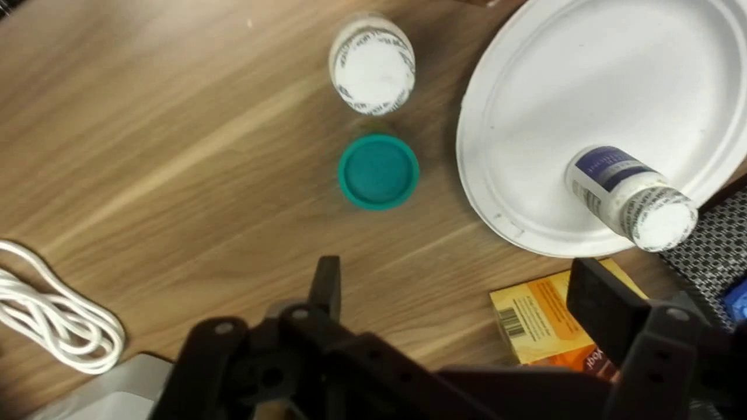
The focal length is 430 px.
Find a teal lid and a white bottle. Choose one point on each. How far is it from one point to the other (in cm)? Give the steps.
Teal lid: at (380, 170), depth ≈ 27.0 cm
White bottle: at (626, 193), depth ≈ 26.8 cm
Offset in the image plane ≈ 15.5 cm
Depth offset = 27.0 - 26.8 = 0.2 cm
Total distance = sqrt(offset in the image plane^2 + depth offset^2) = sqrt(15.5^2 + 0.2^2) = 15.5 cm
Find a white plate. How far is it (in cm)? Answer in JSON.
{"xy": [615, 73], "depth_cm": 29.8}
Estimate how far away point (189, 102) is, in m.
0.294
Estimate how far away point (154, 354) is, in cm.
40.8
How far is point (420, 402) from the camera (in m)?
0.076
